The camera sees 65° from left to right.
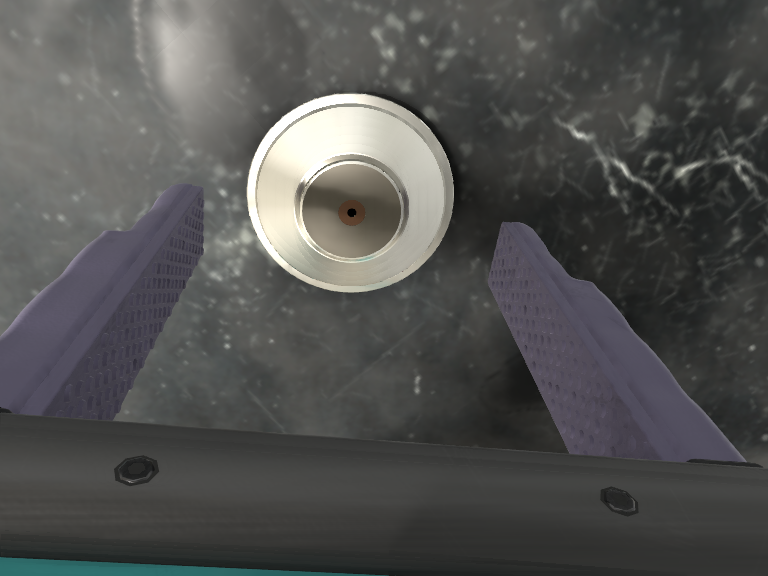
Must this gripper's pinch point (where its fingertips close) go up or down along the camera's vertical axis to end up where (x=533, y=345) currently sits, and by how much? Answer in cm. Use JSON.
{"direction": "down", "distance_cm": 3.3}

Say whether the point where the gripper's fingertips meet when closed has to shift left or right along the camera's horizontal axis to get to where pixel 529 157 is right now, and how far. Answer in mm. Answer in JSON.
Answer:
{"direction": "right", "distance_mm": 71}

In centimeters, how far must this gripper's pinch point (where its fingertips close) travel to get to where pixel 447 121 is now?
7.0

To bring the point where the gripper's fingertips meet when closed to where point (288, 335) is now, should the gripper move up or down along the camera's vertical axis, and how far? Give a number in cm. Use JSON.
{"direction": "down", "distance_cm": 4.0}

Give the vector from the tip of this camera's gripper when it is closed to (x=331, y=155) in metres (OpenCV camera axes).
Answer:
(-0.009, -0.032, 0.018)

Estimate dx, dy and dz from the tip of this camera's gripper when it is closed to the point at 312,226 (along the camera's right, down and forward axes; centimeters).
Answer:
(-1.7, -0.6, 2.7)

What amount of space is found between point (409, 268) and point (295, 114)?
7.9cm

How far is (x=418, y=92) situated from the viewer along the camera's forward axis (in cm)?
23.6

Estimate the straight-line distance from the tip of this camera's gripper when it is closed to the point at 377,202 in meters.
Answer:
0.03

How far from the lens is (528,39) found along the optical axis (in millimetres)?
229

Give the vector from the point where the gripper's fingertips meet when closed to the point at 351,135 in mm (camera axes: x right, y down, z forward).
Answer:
(-1, -39, 18)

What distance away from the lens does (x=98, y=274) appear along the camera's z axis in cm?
13.2

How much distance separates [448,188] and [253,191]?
0.08 meters

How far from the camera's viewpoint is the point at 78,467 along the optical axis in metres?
0.07

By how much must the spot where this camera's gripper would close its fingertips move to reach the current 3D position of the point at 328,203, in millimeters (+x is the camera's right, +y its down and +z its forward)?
(-10, -15, 23)

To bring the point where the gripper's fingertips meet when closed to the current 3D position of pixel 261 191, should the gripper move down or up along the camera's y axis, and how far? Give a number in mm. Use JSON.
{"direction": "up", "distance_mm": 21}

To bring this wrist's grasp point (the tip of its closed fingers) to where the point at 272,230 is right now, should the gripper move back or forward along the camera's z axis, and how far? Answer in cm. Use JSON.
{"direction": "forward", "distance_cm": 3.7}

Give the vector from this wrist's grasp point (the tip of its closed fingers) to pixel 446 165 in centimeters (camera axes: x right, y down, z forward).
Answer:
(3.6, -3.1, 3.4)

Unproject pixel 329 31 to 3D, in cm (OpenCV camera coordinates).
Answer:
(-2.0, -9.5, 22.4)

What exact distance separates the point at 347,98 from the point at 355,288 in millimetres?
80
